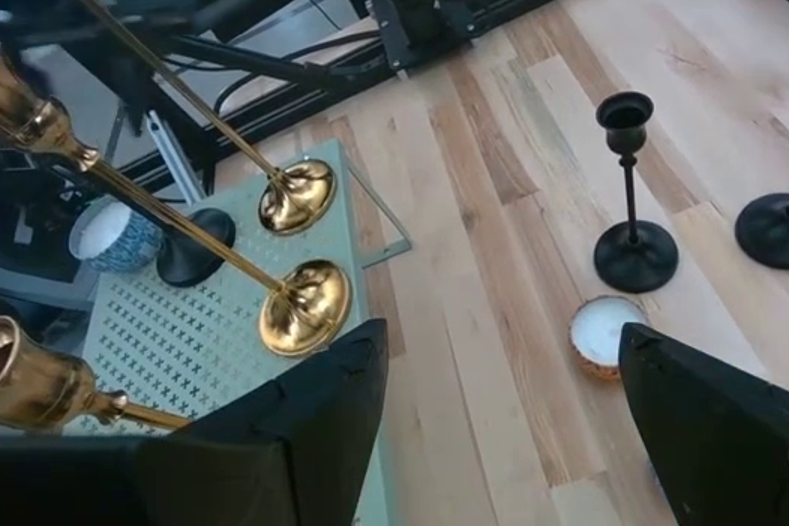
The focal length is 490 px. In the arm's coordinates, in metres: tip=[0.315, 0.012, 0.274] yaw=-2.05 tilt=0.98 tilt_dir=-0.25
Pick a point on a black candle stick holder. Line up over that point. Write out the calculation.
Black candle stick holder: pixel (786, 231)
Going straight down, the gripper lands at: (609, 501)
Gap right in the picture ≈ 0.165 m
Gap up in the picture ≈ 0.179 m
Picture right, in the arm's axes = (cos(yaw), sin(yaw)) = (cos(-2.05), sin(-2.05)) = (-0.461, -0.887)
Picture up, in the arm's axes = (-sin(yaw), cos(yaw)) = (0.887, -0.461)
Move = gap right * picture right + gap up * picture up = 0.165 * (-0.461, -0.887) + 0.179 * (0.887, -0.461) = (0.083, -0.229) m
Target = tip + move = (0.315, 0.012) + (0.083, -0.229) = (0.398, -0.217) m
Length of the move = sqrt(0.083^2 + (-0.229)^2) = 0.244 m
Lined up to begin with (within 0.02 m)? 0.244 >= 0.02, so no
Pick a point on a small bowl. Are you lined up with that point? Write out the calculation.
Small bowl: pixel (114, 236)
Going straight down, the gripper lands at: (609, 501)
Gap right in the picture ≈ -0.322 m
Gap up in the picture ≈ 0.172 m
Picture right, in the arm's axes = (cos(yaw), sin(yaw)) = (cos(-2.05), sin(-2.05)) = (-0.461, -0.887)
Picture up, in the arm's axes = (-sin(yaw), cos(yaw)) = (0.887, -0.461)
Move = gap right * picture right + gap up * picture up = -0.322 * (-0.461, -0.887) + 0.172 * (0.887, -0.461) = (0.301, 0.206) m
Target = tip + move = (0.315, 0.012) + (0.301, 0.206) = (0.616, 0.218) m
Length of the move = sqrt(0.301^2 + 0.206^2) = 0.365 m
Lined up (within 0.02 m)? 0.365 >= 0.02, so no
